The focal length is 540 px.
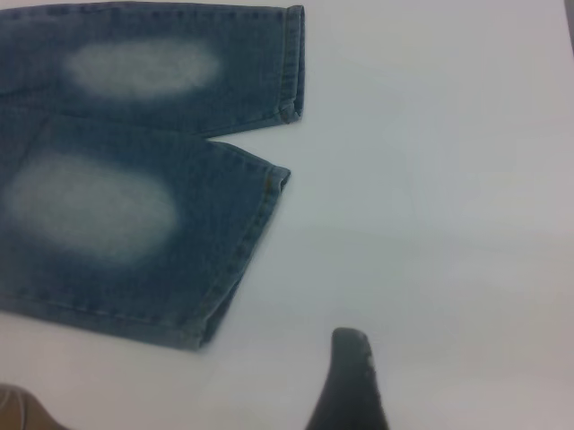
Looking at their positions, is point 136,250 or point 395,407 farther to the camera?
point 136,250

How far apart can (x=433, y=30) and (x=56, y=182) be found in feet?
1.40

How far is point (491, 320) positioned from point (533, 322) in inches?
1.23

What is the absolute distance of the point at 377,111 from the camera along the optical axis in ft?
1.80

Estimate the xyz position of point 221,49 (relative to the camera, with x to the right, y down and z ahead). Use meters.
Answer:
(-0.066, -0.185, 0.594)

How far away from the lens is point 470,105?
1.786 ft

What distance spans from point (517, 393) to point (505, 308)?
66 mm

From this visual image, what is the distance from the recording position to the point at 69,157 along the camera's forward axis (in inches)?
21.37

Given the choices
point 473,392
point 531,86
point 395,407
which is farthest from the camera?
point 531,86

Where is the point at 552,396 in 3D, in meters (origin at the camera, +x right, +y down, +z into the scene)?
(0.194, 0.127, 0.394)

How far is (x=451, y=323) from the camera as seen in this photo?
427 mm

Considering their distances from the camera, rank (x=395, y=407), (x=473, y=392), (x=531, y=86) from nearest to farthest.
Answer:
(x=395, y=407) < (x=473, y=392) < (x=531, y=86)

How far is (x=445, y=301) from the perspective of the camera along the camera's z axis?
43.7 cm

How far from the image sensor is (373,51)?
0.59m

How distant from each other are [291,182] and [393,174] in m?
0.09

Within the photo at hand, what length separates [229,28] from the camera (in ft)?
2.01

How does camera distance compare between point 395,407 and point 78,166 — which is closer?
point 395,407

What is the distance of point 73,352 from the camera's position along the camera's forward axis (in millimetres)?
433

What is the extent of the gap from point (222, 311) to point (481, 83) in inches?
13.70

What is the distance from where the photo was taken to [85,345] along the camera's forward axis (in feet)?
1.43

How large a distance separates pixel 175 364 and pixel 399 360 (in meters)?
0.34

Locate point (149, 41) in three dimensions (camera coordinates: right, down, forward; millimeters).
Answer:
(-147, -199, 611)
